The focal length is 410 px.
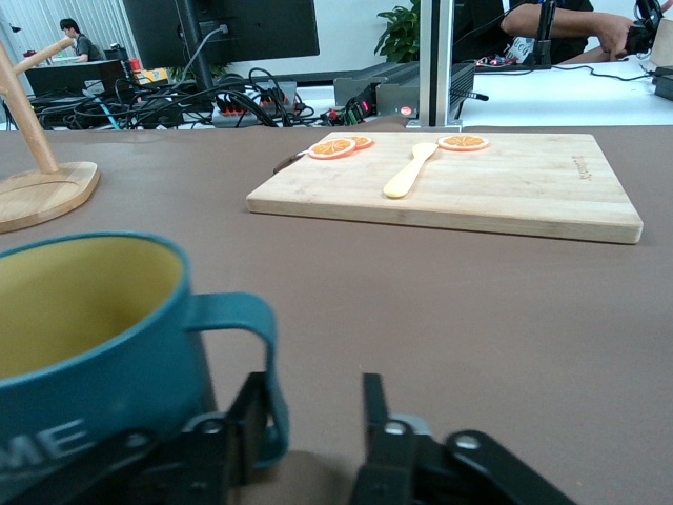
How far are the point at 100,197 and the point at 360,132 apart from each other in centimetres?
36.7

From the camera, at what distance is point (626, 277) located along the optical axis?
26.4 centimetres

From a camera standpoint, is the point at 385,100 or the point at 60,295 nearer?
the point at 60,295

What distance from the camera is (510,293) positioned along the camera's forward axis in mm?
260

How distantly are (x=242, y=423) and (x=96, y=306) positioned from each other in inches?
3.08

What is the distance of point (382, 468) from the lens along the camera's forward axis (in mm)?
96

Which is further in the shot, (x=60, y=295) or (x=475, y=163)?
(x=475, y=163)

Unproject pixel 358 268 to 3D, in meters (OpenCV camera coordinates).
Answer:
(0.013, 0.009, 0.300)

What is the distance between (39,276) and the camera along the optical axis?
0.153 meters

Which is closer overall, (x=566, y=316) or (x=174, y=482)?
(x=174, y=482)

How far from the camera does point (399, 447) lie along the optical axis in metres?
0.110

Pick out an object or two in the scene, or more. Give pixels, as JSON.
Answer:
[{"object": "cup", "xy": [84, 348]}]

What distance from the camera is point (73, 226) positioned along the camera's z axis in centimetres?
41.1

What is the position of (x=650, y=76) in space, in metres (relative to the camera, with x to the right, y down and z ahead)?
(0.639, -0.372, 0.833)

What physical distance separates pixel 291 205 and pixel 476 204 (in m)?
0.165

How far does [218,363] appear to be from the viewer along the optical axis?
228mm

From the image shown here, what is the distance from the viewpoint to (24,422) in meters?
0.098

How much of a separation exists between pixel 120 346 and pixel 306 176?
0.345m
